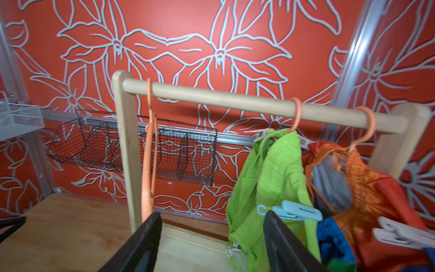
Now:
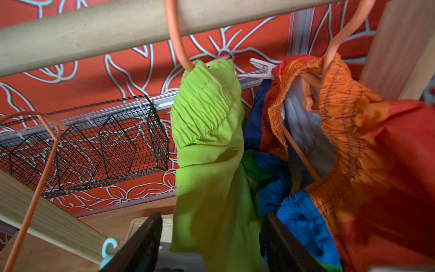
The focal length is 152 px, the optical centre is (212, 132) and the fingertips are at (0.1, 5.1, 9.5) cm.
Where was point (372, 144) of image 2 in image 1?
[372, 190]
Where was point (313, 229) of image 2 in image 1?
[337, 242]
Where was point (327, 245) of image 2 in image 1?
[347, 249]
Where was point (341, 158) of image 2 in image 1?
[355, 198]
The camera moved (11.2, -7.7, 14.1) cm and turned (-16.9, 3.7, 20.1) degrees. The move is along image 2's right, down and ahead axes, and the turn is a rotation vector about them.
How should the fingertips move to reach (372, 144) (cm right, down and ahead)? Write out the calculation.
Match in image 1: (372, 190)
Lens distortion: small, but non-square pixels can throw off triangulation
Depth ~ 10.7 cm
Right of the camera = (x - centre x) * depth / focal length = (372 - 212) * 10.7 / 152 = 11.3 cm
Down from the camera = (y - centre y) * depth / focal length = (144 - 132) * 10.7 / 152 = 0.8 cm
From the fingertips = (right, down, depth) - fingertips = (11.3, 0.8, 10.7) - (0.1, 5.1, 9.5) = (11.2, -4.3, 1.2) cm
Between the fingers? no
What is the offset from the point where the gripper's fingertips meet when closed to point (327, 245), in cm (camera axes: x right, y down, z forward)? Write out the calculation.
Match in image 1: (347, 249)
Lens distortion: small
Without the rotation = (347, 249) rotated by (16.9, -3.7, -20.1) degrees = (336, 146)
Parallax in y = 146 - 245 = -99 px
Pixels from centre = 146 - 132 = 14 px
Depth = (focal length * move down - pixels from centre * move ahead) / parallax = (152 * (-7.7) - 14 * 14.1) / (-99) = (-1170.4 - 197.4) / (-99) = -1367.8 / (-99) = 13.8 cm
Right of the camera ~ 10.4 cm
Down from the camera ~ 9.6 cm
From the fingertips = (right, down, depth) - fingertips = (10.4, 9.6, 13.8) - (0.1, 5.1, 9.5) = (10.3, 4.5, 4.3) cm
Between the fingers? no
